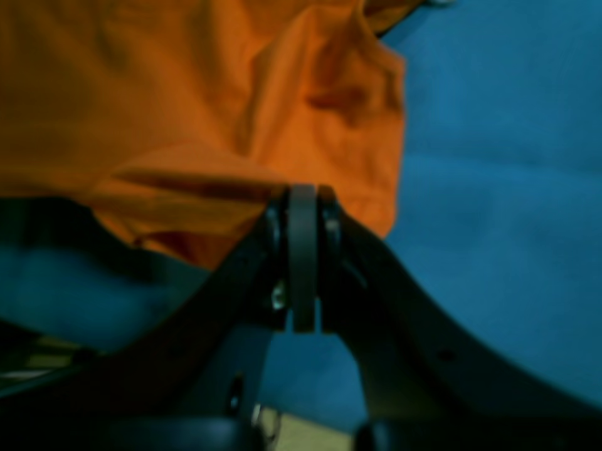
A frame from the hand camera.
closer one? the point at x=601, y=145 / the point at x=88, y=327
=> point at x=601, y=145
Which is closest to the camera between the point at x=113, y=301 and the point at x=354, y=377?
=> point at x=354, y=377
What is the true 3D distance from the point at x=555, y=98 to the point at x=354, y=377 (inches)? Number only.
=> 7.5
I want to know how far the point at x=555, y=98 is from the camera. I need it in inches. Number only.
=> 7.2
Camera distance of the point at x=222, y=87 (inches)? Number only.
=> 7.7
